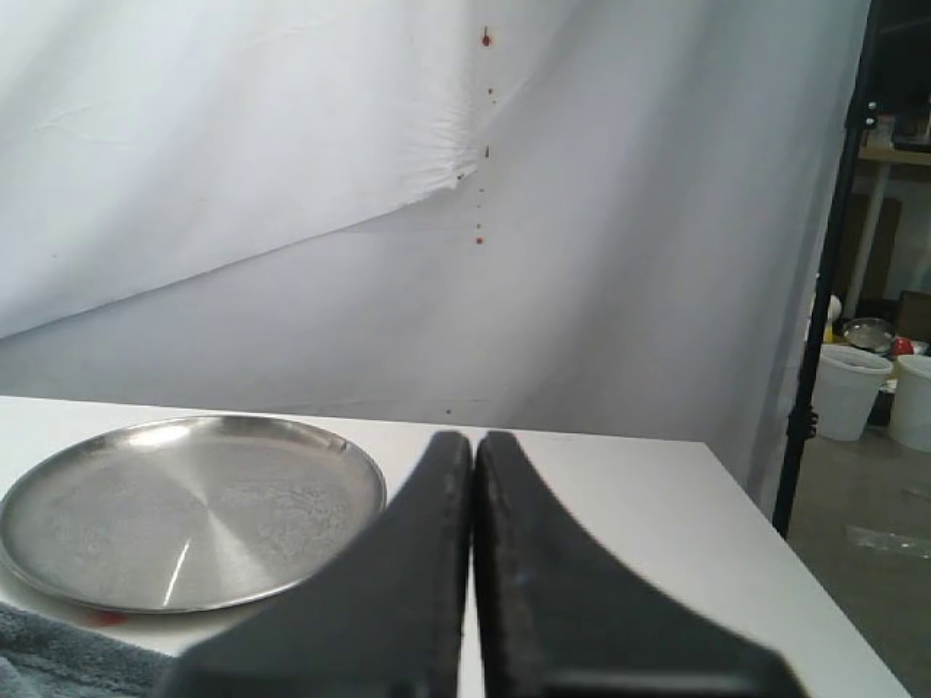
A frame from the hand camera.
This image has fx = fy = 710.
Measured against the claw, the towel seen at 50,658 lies left.
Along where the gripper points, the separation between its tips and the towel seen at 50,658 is 18.7 cm.
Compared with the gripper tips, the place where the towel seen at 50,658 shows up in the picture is lower.
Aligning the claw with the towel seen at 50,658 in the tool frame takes 21.1 cm to the left and 21.8 cm down.
